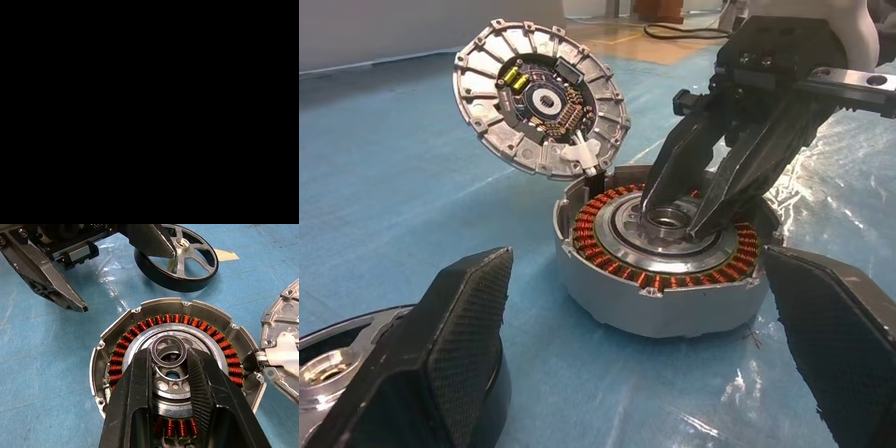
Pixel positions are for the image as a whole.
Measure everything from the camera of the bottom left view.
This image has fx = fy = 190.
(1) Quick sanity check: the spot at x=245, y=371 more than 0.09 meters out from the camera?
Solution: yes
